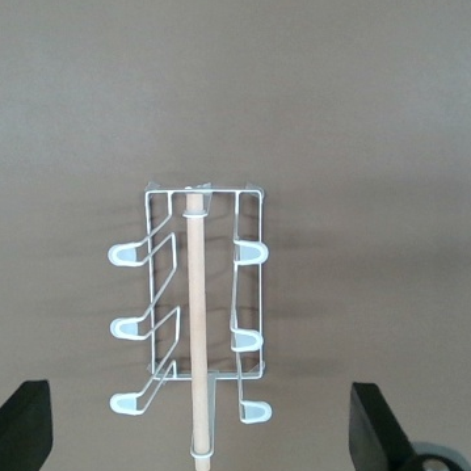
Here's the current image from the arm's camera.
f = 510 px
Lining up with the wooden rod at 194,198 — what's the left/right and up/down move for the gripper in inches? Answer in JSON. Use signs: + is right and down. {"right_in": -0.8, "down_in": -2.3}
